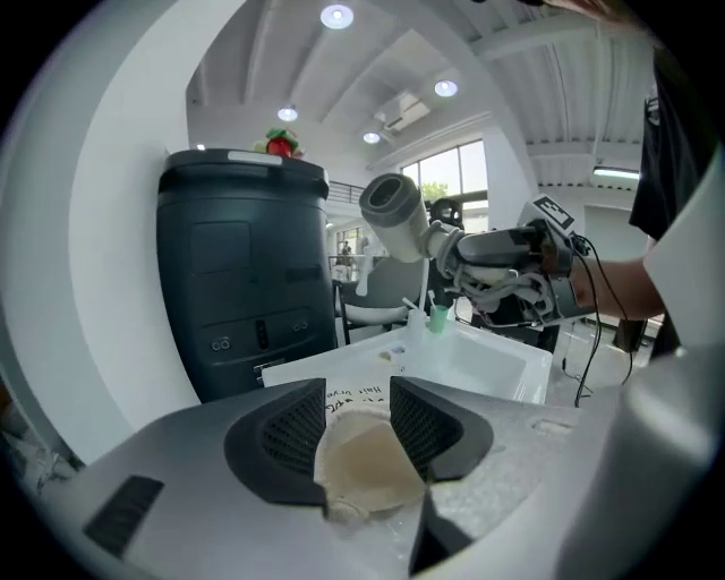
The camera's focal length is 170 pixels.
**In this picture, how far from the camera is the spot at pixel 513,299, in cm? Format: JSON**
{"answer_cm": 16.0}

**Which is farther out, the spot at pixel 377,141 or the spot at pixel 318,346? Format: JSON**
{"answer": "spot at pixel 377,141"}

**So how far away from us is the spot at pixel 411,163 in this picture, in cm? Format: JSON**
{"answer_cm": 562.6}

